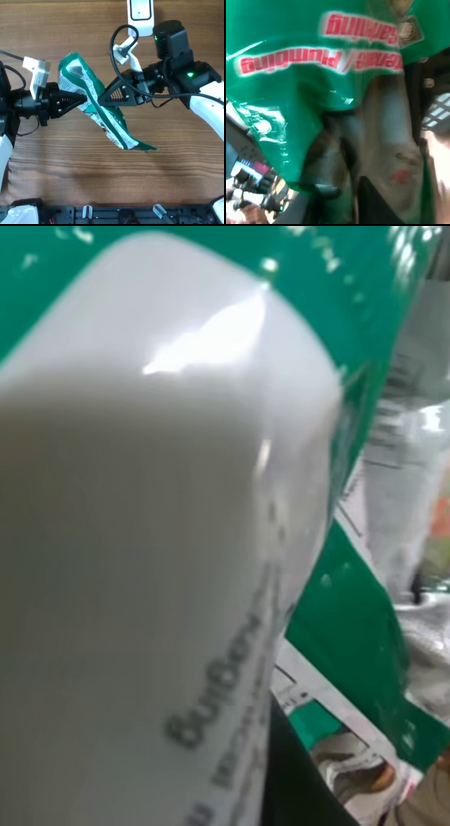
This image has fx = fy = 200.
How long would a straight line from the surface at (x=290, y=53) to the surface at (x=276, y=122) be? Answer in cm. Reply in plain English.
A straight line from the surface at (x=290, y=53) to the surface at (x=276, y=122) would be 2.4 centimetres long.
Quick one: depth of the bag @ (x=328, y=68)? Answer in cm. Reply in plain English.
Relative to the camera, the bag @ (x=328, y=68) sits at a depth of 7.1 centimetres.
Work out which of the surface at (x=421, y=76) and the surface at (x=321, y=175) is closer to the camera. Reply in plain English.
Of the surface at (x=421, y=76) and the surface at (x=321, y=175), the lower depth value goes to the surface at (x=321, y=175).
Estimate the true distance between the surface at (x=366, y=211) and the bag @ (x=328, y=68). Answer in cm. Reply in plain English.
The distance separating the surface at (x=366, y=211) and the bag @ (x=328, y=68) is roughly 5.0 centimetres.
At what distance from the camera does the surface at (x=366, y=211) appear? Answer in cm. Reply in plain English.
The surface at (x=366, y=211) has a depth from the camera of 6.6 centimetres.
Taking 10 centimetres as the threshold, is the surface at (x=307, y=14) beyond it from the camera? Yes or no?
no
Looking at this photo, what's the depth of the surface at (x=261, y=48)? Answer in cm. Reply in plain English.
From the lens, the surface at (x=261, y=48) is about 6.5 centimetres away.
